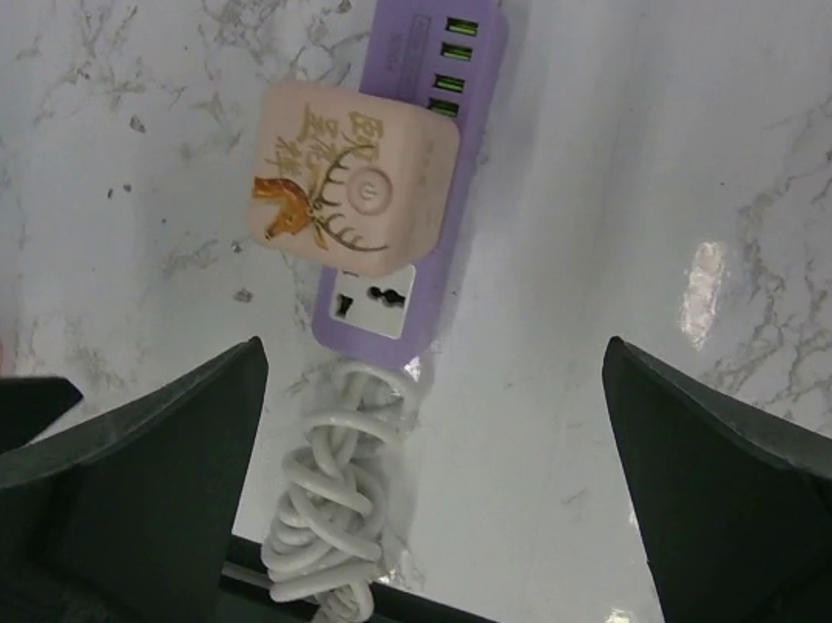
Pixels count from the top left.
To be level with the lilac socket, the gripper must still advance 15 cm.
